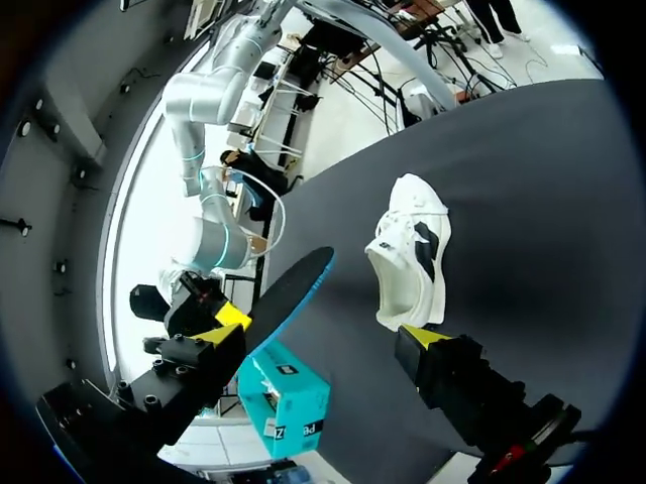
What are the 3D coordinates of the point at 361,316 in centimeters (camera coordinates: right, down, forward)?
(9.5, 16.1, 47.3)

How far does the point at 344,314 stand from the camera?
52.5 centimetres

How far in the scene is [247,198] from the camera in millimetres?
2885

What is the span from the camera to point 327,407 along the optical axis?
19.11 inches

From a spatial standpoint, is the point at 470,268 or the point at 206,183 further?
the point at 206,183

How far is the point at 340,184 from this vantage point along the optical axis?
647 millimetres

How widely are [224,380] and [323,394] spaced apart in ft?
1.769

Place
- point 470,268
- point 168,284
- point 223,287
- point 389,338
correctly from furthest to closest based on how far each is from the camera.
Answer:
point 223,287
point 389,338
point 168,284
point 470,268

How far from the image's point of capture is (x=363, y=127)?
1.870 metres

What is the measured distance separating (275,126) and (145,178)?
2.526m

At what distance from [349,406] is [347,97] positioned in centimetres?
298.8

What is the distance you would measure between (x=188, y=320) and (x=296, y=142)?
12.161 feet

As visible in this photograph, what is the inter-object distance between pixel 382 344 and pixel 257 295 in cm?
324.6

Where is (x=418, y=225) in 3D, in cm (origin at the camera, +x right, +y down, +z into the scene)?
(15.9, -3.6, 32.3)

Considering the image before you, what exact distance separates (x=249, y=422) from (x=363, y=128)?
4.291 meters

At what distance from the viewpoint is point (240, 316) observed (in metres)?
0.217

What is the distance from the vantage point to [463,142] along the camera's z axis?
1.022ft

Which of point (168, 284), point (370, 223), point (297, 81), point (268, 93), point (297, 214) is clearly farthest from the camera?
point (297, 81)

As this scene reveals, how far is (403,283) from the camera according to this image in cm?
31.3

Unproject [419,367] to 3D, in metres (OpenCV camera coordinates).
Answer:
(0.042, 0.052, 0.074)

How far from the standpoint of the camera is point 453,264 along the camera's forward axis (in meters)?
0.314

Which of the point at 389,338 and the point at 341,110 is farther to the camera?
the point at 341,110

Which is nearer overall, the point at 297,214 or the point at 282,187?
the point at 297,214
